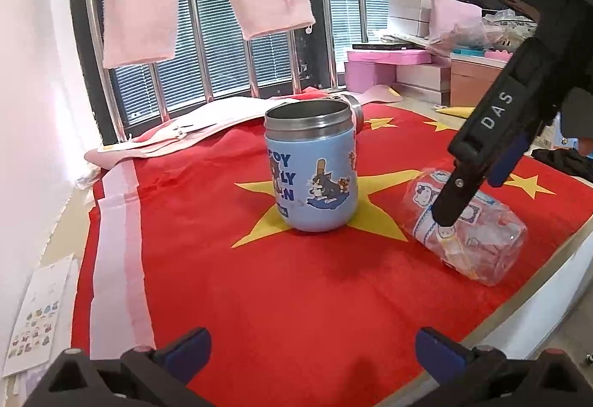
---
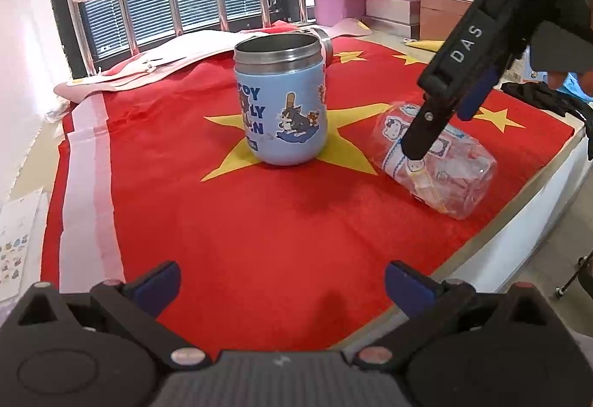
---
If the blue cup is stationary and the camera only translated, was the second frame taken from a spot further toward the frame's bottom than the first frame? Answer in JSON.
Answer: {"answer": "yes"}
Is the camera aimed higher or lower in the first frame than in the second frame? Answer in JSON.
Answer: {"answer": "higher"}
